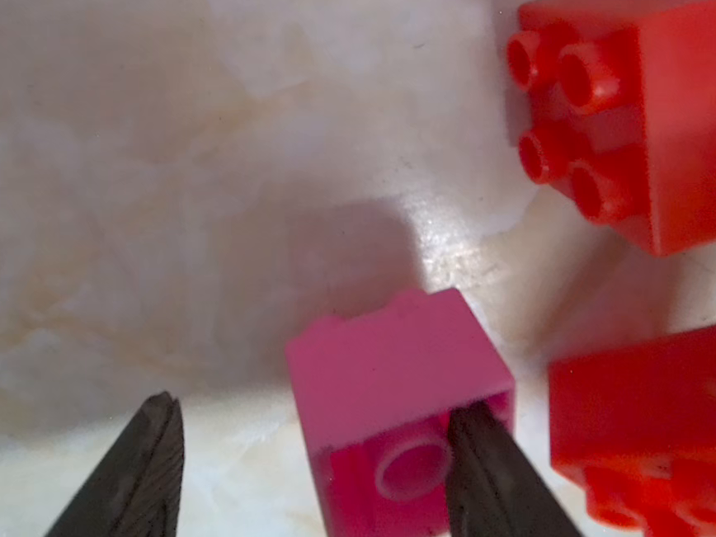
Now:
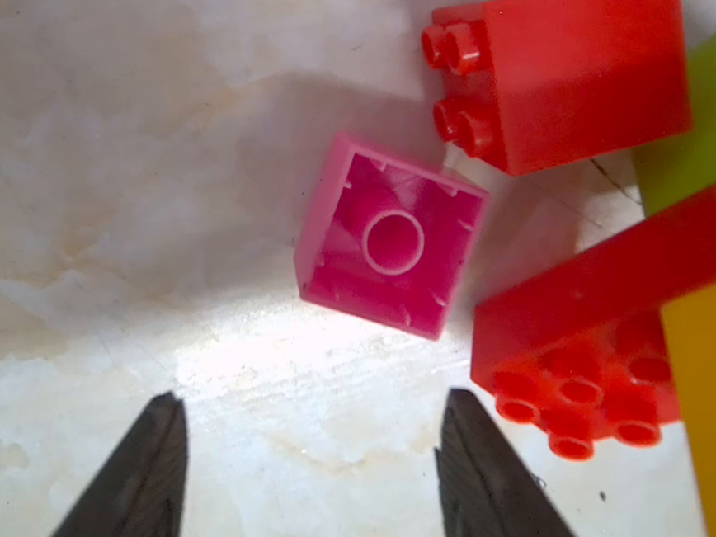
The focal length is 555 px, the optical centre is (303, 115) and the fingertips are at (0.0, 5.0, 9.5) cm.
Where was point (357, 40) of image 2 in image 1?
[421, 36]
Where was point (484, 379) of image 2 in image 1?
[571, 471]
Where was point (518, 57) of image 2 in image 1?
[679, 94]
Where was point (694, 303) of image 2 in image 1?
out of view
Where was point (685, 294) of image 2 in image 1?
out of view
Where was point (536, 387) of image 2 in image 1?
[644, 492]
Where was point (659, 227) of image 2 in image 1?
out of view
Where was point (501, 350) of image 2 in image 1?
[597, 440]
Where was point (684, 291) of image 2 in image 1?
out of view
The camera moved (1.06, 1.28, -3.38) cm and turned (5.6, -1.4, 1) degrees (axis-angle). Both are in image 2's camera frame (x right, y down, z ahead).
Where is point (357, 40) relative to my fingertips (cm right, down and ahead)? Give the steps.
Same point in image 1: (421, 36)
Lens distortion: small
Corrected for the turn = (421, 36) rotated by (-5.6, 1.4, -1) degrees = (433, 88)
Shift in x = 433 - 357 = 76 px
Pixels from centre = 433 - 303 = 130 px
Depth = (focal length · move right - pixels from centre · move ahead) / shift = (555 · 1.06 - 130 · (-3.38)) / 76 = (588.3 - (-439.4)) / 76 = 1027.7 / 76 = 13.5 cm
Right of the camera = (x - centre x) · depth / focal length = (357 - 303) · 13.5 / 555 = 1.3 cm
Down from the camera = (y - centre y) · depth / focal length = (40 - 115) · 13.5 / 555 = -1.8 cm
Offset = (right, down, depth) - fingertips = (1.3, -1.8, 13.5) - (0.0, 5.0, 9.5) = (1.3, -6.8, 4.0) cm
Is that point where the fingertips would close? no
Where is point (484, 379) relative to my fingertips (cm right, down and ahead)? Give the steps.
Same point in image 1: (571, 471)
Lens distortion: small
Corrected for the turn = (571, 471) rotated by (-5.6, 1.4, -1) degrees = (615, 553)
Shift in y = 553 - 379 = 174 px
Pixels from centre = 553 - 115 = 438 px
Depth = (focal length · move down - pixels from centre · move ahead) / shift = (555 · 1.28 - 438 · (-3.38)) / 174 = (710.4 - (-1480.44)) / 174 = 2190.84 / 174 = 12.6 cm
Right of the camera ≈ 4.1 cm
Down from the camera ≈ 5.6 cm
Offset = (right, down, depth) - fingertips = (4.1, 5.6, 12.6) - (0.0, 5.0, 9.5) = (4.1, 0.6, 3.1) cm
Is that point where the fingertips would close? no
